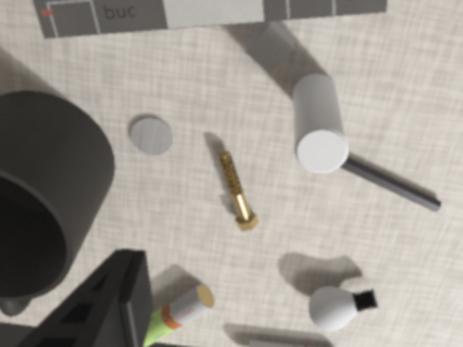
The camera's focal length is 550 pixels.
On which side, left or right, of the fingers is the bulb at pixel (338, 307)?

Right.

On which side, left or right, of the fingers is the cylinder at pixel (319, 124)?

Right.

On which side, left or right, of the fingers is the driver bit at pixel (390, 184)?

Right.

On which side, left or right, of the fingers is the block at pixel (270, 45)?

Left.

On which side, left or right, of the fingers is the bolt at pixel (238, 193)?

Left.

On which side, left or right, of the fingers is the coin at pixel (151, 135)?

Left.

